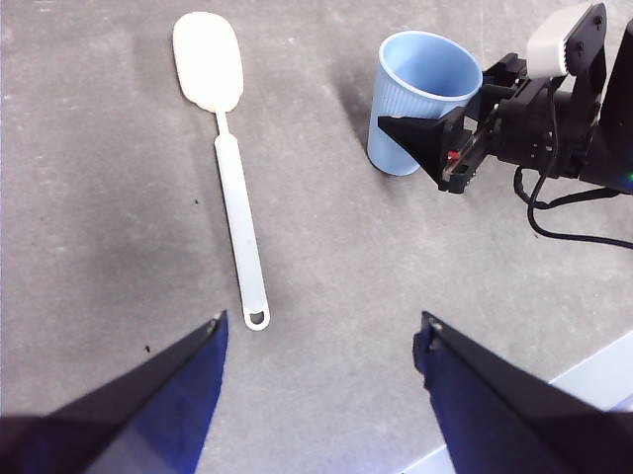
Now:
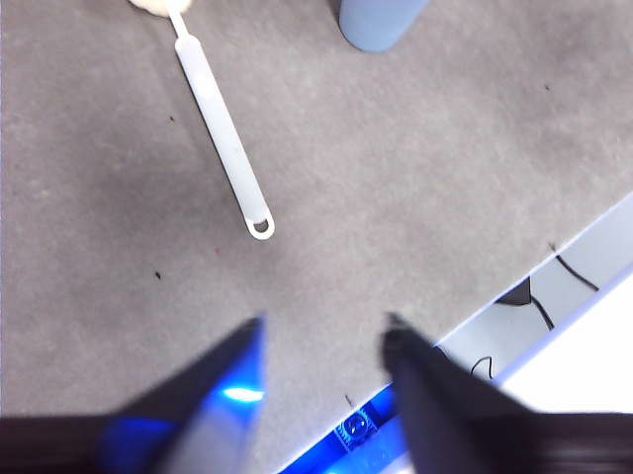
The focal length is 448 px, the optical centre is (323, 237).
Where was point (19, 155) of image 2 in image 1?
[46, 209]
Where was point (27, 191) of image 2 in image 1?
[45, 244]
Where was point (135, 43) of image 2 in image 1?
[178, 130]
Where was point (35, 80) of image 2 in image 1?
[80, 144]
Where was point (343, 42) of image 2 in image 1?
[363, 163]
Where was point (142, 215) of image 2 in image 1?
[147, 287]
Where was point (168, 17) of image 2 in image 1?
[214, 113]
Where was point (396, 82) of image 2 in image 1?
[403, 206]
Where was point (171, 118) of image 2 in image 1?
[196, 201]
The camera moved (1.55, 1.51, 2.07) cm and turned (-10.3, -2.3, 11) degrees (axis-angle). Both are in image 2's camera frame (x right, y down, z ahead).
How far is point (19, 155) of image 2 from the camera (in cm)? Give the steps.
In image 1: (46, 209)
Lens distortion: small
Without the rotation = (46, 209) rotated by (10.3, 2.3, -11) degrees = (58, 181)
Disparity in x = 58 - 19 = 39 px
Pixels from centre = 58 - 323 = -265 px
Depth = (focal length * move right - pixels from centre * move ahead) / disparity = (448 * 1.55 - (-265) * 2.07) / 39 = (694.4 - (-548.55)) / 39 = 1242.95 / 39 = 31.9 cm
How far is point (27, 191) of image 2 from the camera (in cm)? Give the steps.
In image 1: (45, 244)
Lens distortion: small
Without the rotation = (45, 244) rotated by (10.3, 2.3, -11) degrees = (67, 215)
Disparity in x = 67 - 27 = 40 px
Pixels from centre = 67 - 323 = -256 px
Depth = (focal length * move right - pixels from centre * move ahead) / disparity = (448 * 1.55 - (-256) * 2.07) / 40 = (694.4 - (-529.92)) / 40 = 1224.32 / 40 = 30.6 cm
